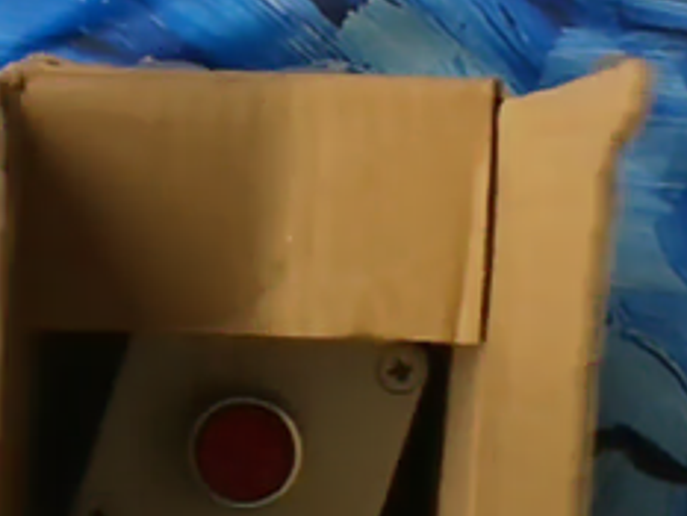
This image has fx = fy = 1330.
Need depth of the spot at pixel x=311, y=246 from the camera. approximately 28.9 cm
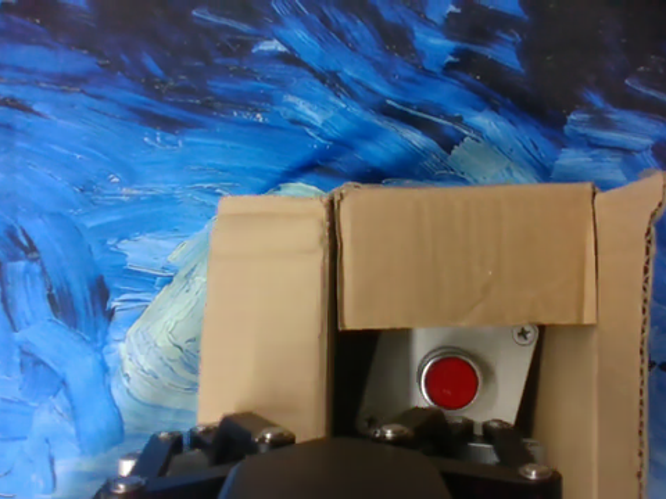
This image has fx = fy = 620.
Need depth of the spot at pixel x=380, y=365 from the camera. approximately 29.9 cm
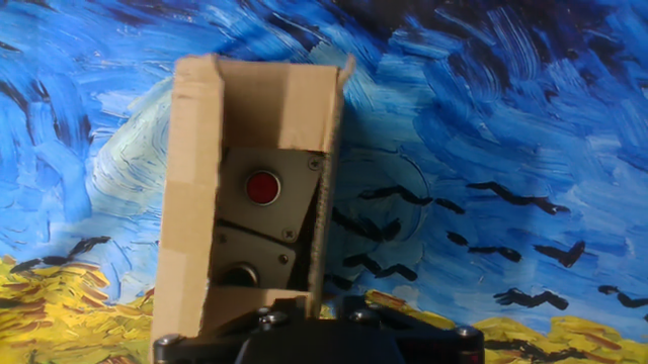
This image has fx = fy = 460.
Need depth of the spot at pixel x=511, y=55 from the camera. approximately 42.1 cm
